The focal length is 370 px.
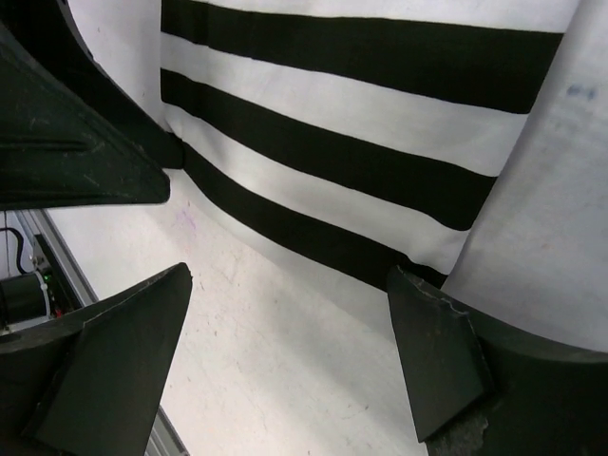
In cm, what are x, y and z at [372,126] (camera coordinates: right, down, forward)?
(2.7, -4.2, 14.5)

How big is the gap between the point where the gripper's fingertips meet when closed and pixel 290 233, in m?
0.042

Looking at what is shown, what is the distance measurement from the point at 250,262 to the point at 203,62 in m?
0.115

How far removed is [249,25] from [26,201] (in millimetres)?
123

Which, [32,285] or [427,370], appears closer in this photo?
[427,370]

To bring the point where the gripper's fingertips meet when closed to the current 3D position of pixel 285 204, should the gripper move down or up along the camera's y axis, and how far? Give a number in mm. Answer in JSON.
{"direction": "up", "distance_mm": 31}

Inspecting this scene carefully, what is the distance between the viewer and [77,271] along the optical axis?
0.455 metres

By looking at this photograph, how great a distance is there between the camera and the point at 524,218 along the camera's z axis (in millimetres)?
118

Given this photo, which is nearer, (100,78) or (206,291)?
(100,78)

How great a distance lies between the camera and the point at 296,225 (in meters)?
0.184

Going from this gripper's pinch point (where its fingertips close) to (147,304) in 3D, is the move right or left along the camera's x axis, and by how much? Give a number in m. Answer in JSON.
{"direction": "left", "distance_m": 0.040}

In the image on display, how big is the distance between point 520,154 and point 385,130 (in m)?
0.047

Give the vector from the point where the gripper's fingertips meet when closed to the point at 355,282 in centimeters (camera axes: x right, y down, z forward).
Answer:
(2.9, 0.5, 1.8)

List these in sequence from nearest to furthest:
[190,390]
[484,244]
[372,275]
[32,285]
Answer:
[484,244]
[372,275]
[190,390]
[32,285]

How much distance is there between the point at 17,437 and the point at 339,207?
0.129 m

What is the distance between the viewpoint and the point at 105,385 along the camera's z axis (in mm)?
87

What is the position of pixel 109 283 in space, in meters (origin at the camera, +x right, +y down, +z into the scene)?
(-0.199, 0.051, 0.377)

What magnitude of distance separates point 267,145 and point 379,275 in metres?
0.083

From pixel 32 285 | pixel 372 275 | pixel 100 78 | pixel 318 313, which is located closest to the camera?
pixel 372 275

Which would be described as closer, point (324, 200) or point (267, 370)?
point (324, 200)

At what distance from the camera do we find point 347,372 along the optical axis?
0.584ft

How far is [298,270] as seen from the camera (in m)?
0.190

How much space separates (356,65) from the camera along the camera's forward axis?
0.144 metres

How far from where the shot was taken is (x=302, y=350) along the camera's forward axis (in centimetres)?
19.7

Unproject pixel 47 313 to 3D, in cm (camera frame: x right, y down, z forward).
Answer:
(-34.1, 10.7, 48.9)

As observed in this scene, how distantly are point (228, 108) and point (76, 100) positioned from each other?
76mm

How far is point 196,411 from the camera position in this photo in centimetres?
29.0
